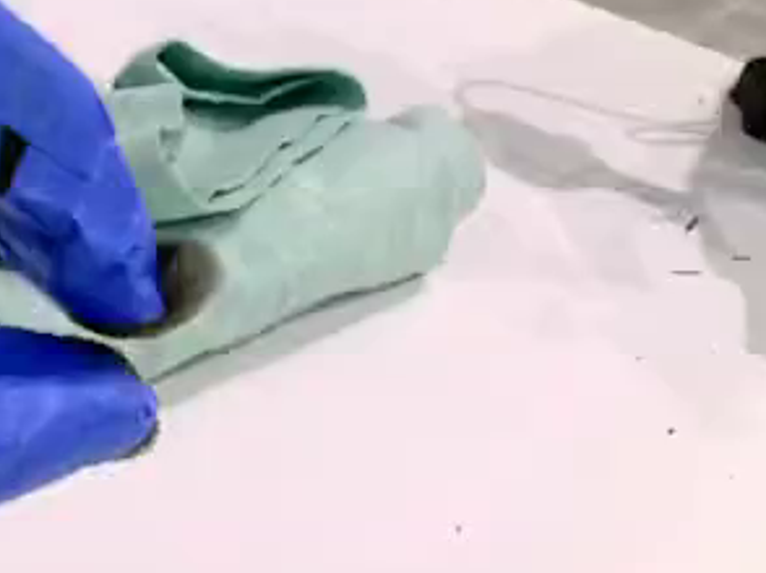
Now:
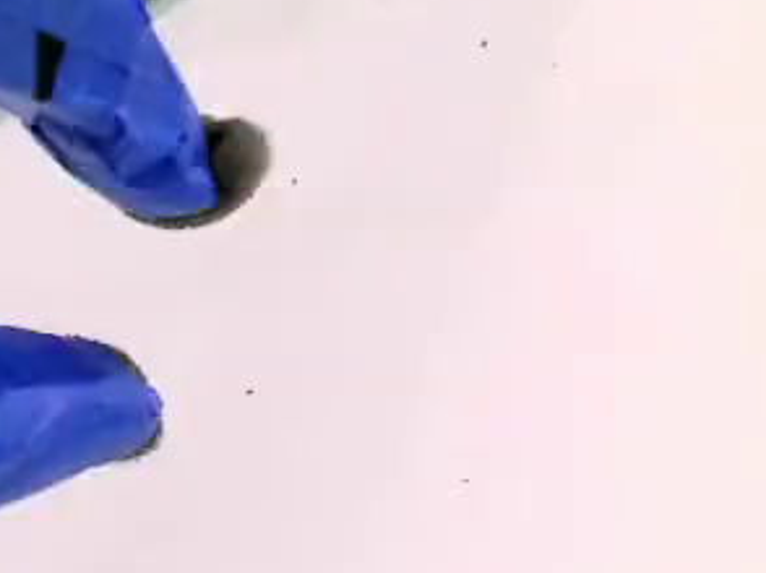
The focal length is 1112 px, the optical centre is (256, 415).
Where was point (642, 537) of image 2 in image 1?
out of view
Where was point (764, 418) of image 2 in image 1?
out of view
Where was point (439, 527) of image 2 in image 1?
out of view
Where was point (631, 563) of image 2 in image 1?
out of view
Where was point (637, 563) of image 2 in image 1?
out of view
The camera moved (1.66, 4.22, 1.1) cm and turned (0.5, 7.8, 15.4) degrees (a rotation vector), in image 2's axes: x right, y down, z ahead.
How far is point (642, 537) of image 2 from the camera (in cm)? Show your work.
Match in image 1: out of view, so can't triangulate
Depth: about 18.4 cm
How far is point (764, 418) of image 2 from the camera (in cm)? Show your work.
Match in image 1: out of view, so can't triangulate
Depth: about 20.3 cm
